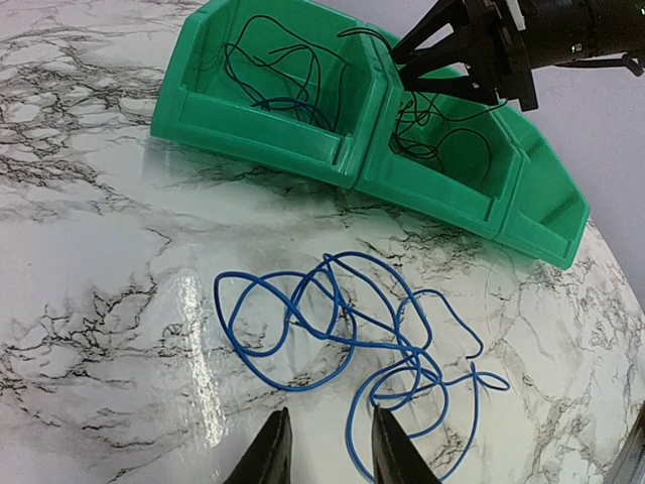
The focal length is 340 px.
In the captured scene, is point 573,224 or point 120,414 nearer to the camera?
point 120,414

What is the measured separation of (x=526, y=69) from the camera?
0.544 ft

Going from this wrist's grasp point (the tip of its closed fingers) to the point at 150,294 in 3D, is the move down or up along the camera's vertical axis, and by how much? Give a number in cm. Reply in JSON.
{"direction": "up", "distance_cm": 3.2}

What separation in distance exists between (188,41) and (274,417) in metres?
0.177

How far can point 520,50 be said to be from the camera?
0.517 feet

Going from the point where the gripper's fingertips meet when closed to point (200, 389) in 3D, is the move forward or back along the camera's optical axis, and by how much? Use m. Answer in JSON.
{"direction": "forward", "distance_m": 0.033}

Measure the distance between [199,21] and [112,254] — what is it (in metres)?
0.128

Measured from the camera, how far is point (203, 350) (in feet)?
0.447

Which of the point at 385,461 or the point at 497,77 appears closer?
the point at 385,461

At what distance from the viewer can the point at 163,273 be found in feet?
0.484

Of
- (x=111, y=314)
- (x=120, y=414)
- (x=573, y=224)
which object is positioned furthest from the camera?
(x=573, y=224)

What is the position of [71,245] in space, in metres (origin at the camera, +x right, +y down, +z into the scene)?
(-0.124, -0.002, 0.132)

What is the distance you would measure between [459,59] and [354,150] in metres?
0.099

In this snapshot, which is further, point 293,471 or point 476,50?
point 476,50

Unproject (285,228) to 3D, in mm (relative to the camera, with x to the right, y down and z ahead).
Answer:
(-25, -12, 195)

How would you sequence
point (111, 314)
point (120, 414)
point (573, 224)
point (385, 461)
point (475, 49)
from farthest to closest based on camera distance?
1. point (573, 224)
2. point (475, 49)
3. point (111, 314)
4. point (120, 414)
5. point (385, 461)

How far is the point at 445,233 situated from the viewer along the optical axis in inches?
10.21

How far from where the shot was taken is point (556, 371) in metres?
0.227

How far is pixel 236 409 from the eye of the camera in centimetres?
12.7

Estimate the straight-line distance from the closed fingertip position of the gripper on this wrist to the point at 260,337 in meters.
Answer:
0.068

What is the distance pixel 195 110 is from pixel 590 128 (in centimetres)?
75.9

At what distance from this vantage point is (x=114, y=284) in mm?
133

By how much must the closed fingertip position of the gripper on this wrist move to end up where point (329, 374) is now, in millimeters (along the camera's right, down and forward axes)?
(-1, 7, 61)

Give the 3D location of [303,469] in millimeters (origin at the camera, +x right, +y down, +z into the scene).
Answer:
(-11, 93, 123)

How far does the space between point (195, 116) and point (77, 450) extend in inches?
6.48

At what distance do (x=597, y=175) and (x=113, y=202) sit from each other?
78.3cm

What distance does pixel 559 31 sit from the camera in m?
0.153
